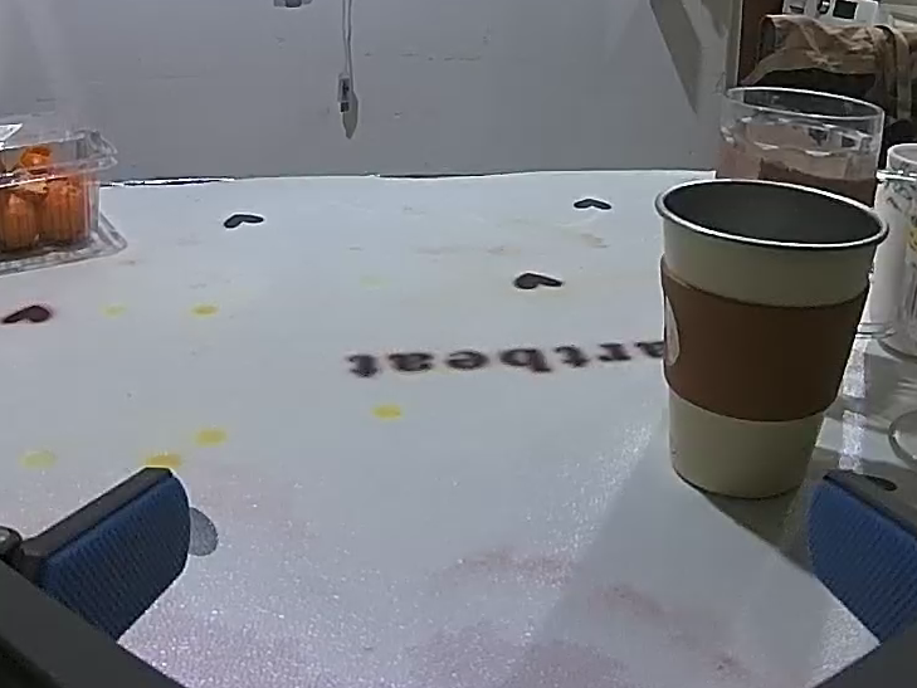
[request] What is the real-world size of the cup near (762,263) at its longest?
1) 0.06 m 2) 0.26 m 3) 0.12 m
[reply] 3) 0.12 m
[request] the cup near (762,263), width
1) 0.07 m 2) 0.13 m 3) 0.04 m 4) 0.23 m
[reply] 1) 0.07 m
[request] Need depth of the cup near (762,263) from the camera.
1) 1.05 m 2) 0.56 m 3) 0.16 m 4) 0.30 m
[reply] 4) 0.30 m
